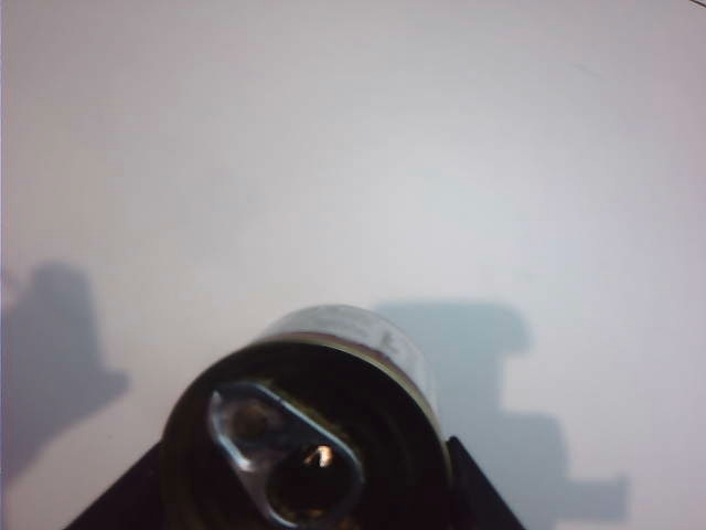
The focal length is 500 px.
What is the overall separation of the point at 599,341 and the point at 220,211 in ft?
0.765

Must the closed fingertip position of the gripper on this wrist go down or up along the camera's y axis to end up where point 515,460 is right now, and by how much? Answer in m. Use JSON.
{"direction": "down", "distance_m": 0.061}

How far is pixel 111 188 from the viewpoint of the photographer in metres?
0.337

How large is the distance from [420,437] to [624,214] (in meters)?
0.246

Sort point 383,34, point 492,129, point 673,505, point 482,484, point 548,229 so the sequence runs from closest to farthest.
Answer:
point 482,484, point 673,505, point 548,229, point 492,129, point 383,34

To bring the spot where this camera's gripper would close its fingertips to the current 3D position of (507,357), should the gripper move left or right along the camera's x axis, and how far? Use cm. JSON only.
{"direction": "right", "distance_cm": 8.8}

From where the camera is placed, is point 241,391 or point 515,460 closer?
point 241,391

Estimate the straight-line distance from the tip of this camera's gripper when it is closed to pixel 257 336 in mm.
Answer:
199

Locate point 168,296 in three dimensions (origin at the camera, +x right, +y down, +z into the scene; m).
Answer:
(-0.116, 0.020, 0.305)

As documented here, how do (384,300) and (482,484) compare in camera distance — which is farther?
(384,300)

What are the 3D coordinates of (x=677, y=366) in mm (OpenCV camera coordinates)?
(161, 52, 254)

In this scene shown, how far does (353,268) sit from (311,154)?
8.4 cm

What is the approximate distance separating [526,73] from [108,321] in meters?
0.302

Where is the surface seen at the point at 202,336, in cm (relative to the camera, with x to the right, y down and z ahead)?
(-9.2, 4.2, 29.3)

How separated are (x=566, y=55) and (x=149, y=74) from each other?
11.32 inches

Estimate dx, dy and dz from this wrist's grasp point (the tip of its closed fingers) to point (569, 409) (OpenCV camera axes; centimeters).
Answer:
(11.5, 3.6, 15.9)

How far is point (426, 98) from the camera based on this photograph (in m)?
0.326

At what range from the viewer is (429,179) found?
30.6cm

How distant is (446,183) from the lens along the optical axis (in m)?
0.304

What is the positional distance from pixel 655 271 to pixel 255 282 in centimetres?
22.3

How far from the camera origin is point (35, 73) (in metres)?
0.382

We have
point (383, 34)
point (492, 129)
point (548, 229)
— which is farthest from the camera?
point (383, 34)

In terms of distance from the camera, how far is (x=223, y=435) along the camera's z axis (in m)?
0.090

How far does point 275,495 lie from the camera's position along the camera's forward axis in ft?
0.288

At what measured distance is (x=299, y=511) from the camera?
8.7 cm

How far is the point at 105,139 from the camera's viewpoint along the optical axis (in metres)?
0.351
